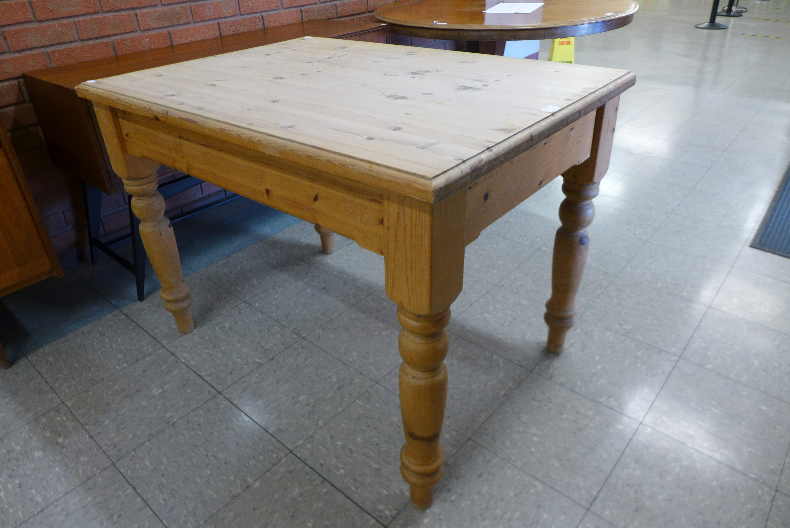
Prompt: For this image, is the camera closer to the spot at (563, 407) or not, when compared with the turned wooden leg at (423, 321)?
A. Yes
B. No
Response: B. No

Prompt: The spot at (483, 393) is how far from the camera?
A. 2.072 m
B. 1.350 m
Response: A. 2.072 m

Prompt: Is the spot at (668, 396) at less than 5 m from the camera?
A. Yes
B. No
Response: A. Yes

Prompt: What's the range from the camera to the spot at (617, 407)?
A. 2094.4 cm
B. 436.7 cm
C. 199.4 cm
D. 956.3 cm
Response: C. 199.4 cm

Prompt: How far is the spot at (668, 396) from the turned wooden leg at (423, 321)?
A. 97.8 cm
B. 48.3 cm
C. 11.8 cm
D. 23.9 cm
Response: A. 97.8 cm

